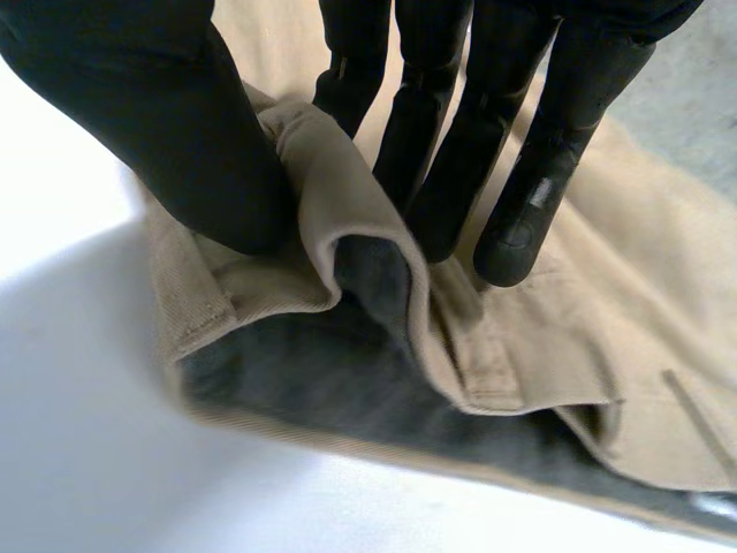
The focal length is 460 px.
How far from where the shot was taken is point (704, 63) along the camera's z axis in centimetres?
57.7

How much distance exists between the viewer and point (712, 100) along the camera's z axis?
0.588 meters

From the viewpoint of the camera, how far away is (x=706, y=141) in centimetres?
60.8

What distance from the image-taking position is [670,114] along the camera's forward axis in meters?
0.615
